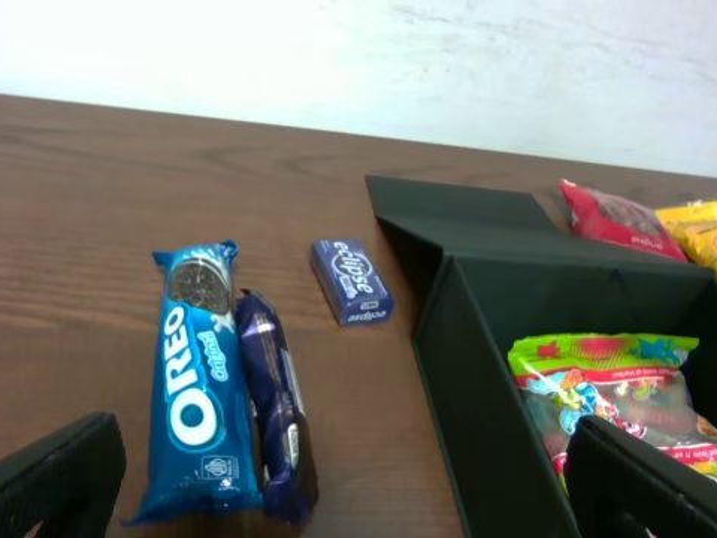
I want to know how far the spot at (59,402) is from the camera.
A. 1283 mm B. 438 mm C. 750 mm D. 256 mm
D

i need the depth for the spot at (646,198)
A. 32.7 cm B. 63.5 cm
B

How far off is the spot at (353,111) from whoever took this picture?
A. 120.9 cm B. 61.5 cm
B

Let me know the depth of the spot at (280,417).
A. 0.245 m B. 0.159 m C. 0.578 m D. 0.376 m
A

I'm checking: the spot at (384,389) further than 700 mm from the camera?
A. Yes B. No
B

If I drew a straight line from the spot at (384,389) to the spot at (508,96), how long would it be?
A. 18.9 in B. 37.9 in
A

